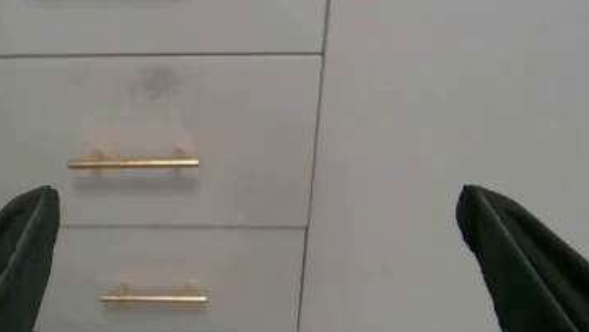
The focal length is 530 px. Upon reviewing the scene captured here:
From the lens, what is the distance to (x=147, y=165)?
1.884ft

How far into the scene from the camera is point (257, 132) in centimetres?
58.5

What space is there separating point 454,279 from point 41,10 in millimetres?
589

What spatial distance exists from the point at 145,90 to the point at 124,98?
25mm

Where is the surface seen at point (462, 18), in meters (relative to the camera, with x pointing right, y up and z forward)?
(0.157, 0.138, 0.547)

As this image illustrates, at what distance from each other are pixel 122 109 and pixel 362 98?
0.823 feet

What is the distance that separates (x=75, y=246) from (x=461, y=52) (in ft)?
1.626

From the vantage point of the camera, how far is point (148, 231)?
642 millimetres

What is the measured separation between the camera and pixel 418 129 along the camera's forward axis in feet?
1.983

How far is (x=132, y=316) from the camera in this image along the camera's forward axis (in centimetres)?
72.2

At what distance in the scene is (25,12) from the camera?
19.47 inches

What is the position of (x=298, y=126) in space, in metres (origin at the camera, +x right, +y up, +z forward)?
(0.003, 0.042, 0.586)

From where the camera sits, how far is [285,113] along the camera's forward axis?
576mm

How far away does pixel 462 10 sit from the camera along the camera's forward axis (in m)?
0.543

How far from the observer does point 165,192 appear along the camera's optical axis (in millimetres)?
615

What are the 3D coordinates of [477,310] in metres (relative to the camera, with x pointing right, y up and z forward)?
(0.252, -0.202, 0.768)

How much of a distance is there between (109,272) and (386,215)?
0.362m

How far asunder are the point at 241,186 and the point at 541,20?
34.0cm
